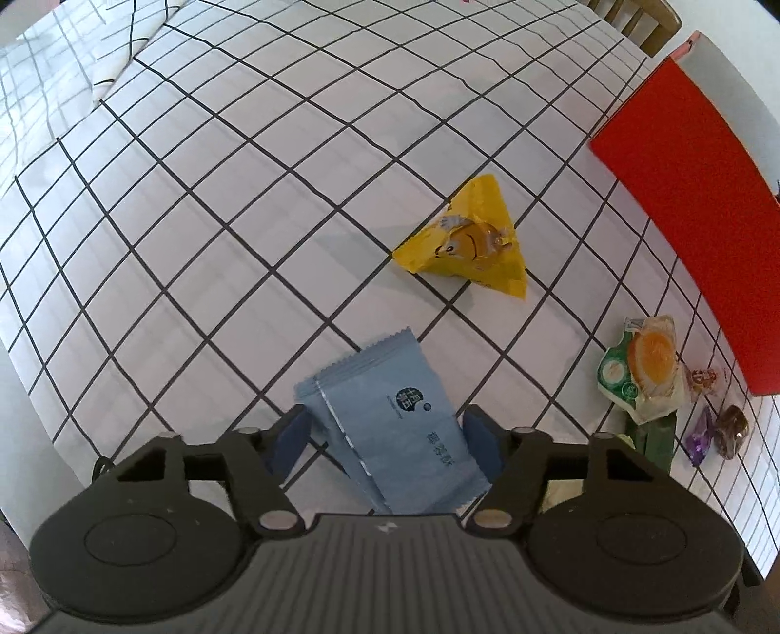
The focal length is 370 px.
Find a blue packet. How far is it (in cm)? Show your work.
Pixel: (390, 433)
Edge pixels: (343, 467), (451, 404)
Apparent span = sqrt((451 - 343)^2 + (467 - 404)^2) = 125 px
Physical span ≈ 5.1 cm
Depth = focal length * physical span / apparent span = 370 * 5.1 / 125 = 15.1 cm
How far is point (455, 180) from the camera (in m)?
0.193
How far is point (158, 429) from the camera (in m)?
0.149
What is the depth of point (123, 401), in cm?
14.8
